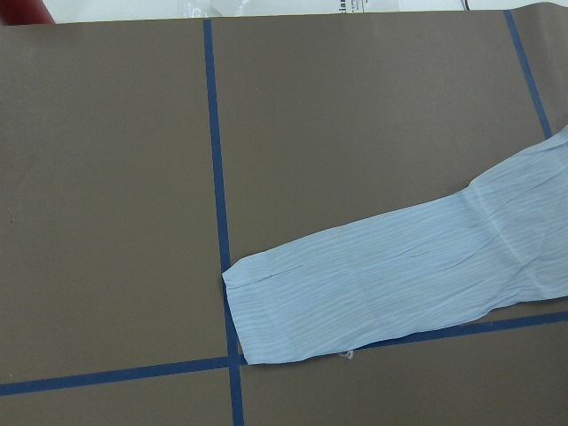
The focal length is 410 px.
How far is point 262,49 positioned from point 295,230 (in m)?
0.228

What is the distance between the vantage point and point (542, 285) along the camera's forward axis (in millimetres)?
442

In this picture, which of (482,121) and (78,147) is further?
(482,121)

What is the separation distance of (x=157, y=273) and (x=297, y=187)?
0.171 metres

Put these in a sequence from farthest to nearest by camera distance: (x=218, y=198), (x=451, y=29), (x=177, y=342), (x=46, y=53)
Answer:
1. (x=451, y=29)
2. (x=46, y=53)
3. (x=218, y=198)
4. (x=177, y=342)

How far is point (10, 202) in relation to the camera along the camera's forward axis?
1.370ft

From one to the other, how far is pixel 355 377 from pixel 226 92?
0.337 meters

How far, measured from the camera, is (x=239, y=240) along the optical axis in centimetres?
42.8

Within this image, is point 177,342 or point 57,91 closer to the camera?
point 177,342

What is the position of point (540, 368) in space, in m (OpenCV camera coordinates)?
(0.260, 0.156, 0.418)

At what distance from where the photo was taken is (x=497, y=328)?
426 mm

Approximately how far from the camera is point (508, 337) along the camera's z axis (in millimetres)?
424

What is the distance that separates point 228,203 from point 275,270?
87mm

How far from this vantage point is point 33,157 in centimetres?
43.3

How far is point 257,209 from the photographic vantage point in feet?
1.443

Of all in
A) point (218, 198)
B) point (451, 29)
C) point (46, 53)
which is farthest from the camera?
point (451, 29)

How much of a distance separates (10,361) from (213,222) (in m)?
0.225

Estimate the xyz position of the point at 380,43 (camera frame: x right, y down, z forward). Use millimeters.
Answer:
(120, -216, 516)

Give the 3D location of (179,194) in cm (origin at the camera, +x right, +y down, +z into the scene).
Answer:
(-11.1, -2.2, 43.6)

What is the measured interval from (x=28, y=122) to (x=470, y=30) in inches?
21.44

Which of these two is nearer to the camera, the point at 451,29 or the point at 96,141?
the point at 96,141

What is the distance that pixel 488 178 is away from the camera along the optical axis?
474 mm

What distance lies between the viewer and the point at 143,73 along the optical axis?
474 mm
